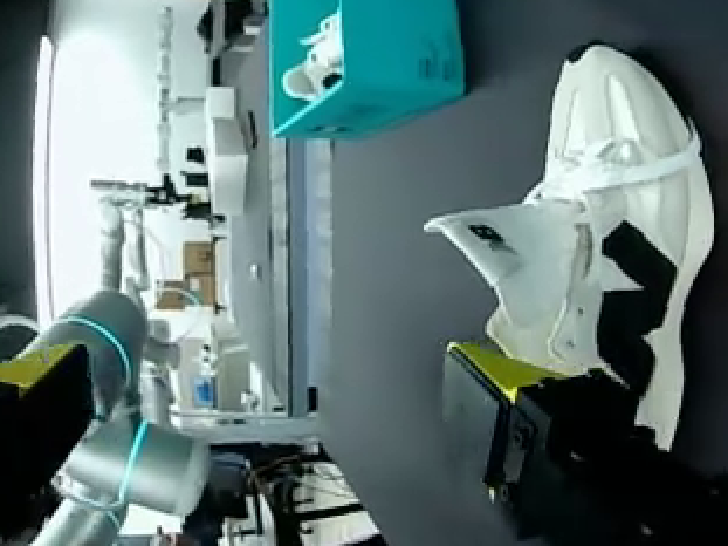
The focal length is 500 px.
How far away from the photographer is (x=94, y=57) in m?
4.002

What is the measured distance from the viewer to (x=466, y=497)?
52.5cm

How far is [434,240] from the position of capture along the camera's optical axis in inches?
23.05

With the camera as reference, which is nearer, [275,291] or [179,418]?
[275,291]

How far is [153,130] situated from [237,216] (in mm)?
2683

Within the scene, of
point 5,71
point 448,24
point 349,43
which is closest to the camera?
point 349,43

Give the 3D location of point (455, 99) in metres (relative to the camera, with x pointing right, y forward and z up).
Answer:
(0.104, 0.505, 0.182)

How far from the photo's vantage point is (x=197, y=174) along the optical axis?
3.896 metres

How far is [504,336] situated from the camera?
294 mm

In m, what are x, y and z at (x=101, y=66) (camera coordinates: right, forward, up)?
(-2.569, 4.041, 1.987)

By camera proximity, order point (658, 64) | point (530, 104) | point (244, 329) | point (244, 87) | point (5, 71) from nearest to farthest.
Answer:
point (658, 64) → point (530, 104) → point (244, 87) → point (244, 329) → point (5, 71)

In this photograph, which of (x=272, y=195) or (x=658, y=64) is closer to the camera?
(x=658, y=64)

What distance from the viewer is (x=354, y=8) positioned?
1.392 ft

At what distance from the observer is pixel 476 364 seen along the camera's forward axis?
4.15 inches

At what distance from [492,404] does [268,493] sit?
2.233m

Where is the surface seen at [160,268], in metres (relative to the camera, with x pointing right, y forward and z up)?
(-1.922, 4.416, 0.002)

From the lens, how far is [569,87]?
28.0 cm

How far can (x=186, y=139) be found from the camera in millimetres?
4052

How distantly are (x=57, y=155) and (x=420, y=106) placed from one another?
4.767m

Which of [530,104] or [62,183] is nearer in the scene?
[530,104]

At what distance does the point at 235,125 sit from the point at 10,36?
364.6 cm

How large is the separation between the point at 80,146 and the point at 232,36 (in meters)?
2.005

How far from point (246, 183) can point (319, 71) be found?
58.16 inches
